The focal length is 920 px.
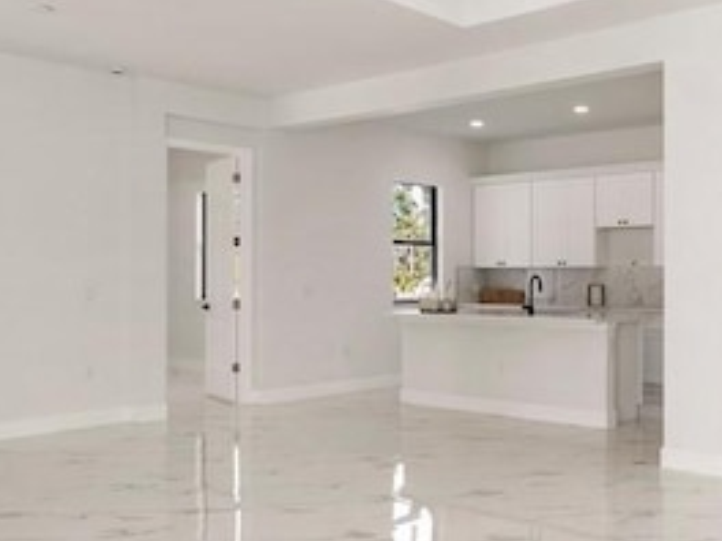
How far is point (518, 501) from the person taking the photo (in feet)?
16.0

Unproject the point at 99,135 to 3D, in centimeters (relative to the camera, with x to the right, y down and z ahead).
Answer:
(-201, -108, 782)

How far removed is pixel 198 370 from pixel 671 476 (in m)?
7.35

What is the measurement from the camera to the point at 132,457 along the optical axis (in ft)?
21.0

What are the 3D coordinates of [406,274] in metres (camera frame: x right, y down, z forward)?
(0.56, 0.05, 10.41)

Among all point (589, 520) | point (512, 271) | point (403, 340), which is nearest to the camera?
point (589, 520)

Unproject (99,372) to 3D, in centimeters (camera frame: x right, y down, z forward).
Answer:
(-202, 83, 784)

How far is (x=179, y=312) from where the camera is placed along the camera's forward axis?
12.2 meters

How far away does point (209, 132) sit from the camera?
8.54 meters

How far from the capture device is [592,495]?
4902 mm

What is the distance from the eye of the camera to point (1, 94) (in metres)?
7.30

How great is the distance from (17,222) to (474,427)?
3.78 m

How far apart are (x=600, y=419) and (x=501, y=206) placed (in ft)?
12.6

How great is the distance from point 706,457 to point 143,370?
4.76 metres

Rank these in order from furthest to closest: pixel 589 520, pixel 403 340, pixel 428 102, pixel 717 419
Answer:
pixel 403 340 → pixel 428 102 → pixel 717 419 → pixel 589 520

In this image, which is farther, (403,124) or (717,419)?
(403,124)

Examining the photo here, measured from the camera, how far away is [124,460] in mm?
6310

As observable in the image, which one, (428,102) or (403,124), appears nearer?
(428,102)

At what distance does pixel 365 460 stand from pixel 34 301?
2.98 meters

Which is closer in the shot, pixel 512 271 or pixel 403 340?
pixel 403 340

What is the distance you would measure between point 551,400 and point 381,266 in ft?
9.42

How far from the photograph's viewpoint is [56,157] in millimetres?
7571

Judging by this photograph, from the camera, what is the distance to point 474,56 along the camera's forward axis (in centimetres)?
666
